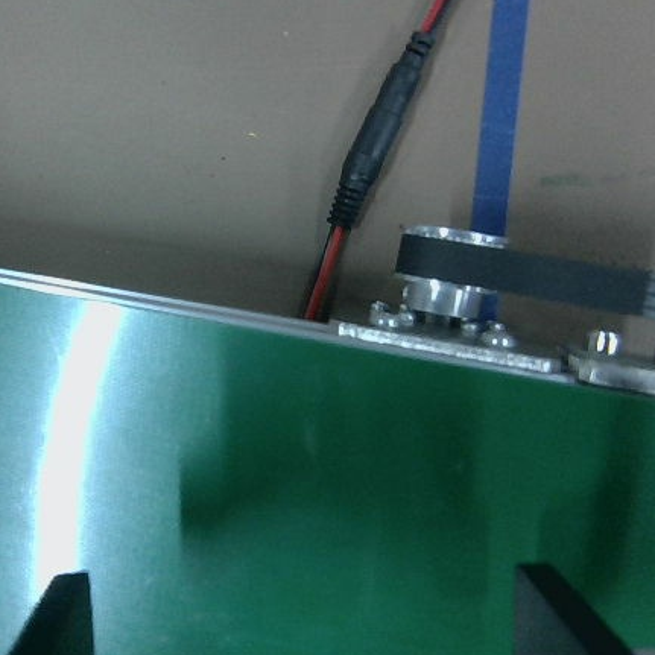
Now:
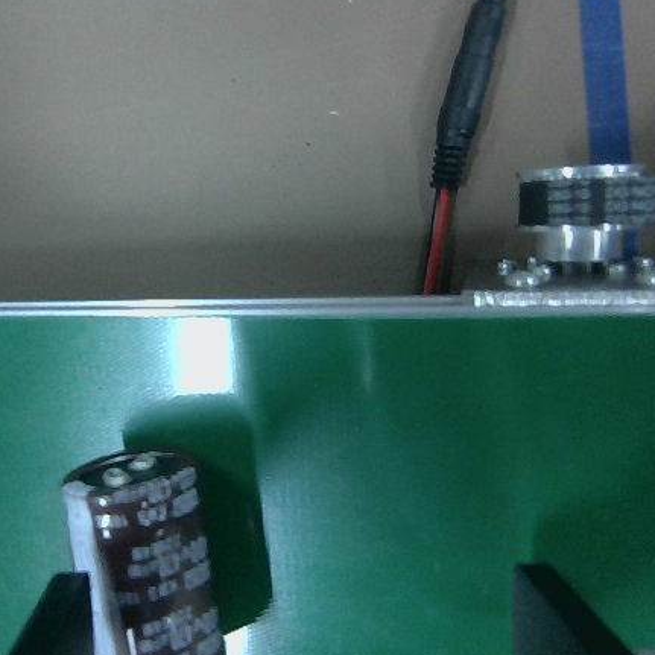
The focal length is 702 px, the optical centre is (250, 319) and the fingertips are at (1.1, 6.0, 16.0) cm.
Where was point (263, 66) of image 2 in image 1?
[194, 75]
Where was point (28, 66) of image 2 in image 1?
out of view
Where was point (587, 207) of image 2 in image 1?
[455, 267]
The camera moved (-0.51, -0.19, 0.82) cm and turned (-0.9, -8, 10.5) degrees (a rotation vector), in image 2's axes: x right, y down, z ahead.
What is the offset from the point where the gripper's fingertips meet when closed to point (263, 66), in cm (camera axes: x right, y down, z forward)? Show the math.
Match in image 1: (194, 75)
Lens distortion: small
Corrected for the turn = (194, 75) rotated by (0.9, 8, -10.5) degrees = (247, 69)
Parallax in x = 247 − 263 = -16 px
Pixels from centre = 247 − 250 = -3 px
Depth = (focal length × move right − pixels from centre × move ahead) ÷ parallax = (702 × (-0.51) − (-3) × 0.82) ÷ (-16) = (-358.02 − (-2.46)) ÷ (-16) = -355.56 ÷ (-16) = 22.2 cm
Right of the camera = (x − centre x) × depth ÷ focal length = (263 − 250) × 22.2 ÷ 702 = 0.4 cm
Down from the camera = (y − centre y) × depth ÷ focal length = (66 − 319) × 22.2 ÷ 702 = -8.0 cm
From the fingertips = (right, down, depth) − fingertips = (0.4, -8.0, 22.2) − (1.1, 6.0, 16.0) = (-0.7, -14.0, 6.2) cm
Would the fingertips close on that exact spot? no
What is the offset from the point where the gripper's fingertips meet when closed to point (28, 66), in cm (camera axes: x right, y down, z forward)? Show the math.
Match in image 1: out of view, so can't triangulate
Depth ≈ 24.1 cm
Right of the camera = (x − centre x) × depth ÷ focal length = (28 − 250) × 24.1 ÷ 702 = -7.6 cm
Down from the camera = (y − centre y) × depth ÷ focal length = (66 − 319) × 24.1 ÷ 702 = -8.7 cm
From the fingertips = (right, down, depth) − fingertips = (-7.6, -8.7, 24.1) − (1.1, 6.0, 16.0) = (-8.7, -14.7, 8.1) cm
Would the fingertips close on that exact spot? no
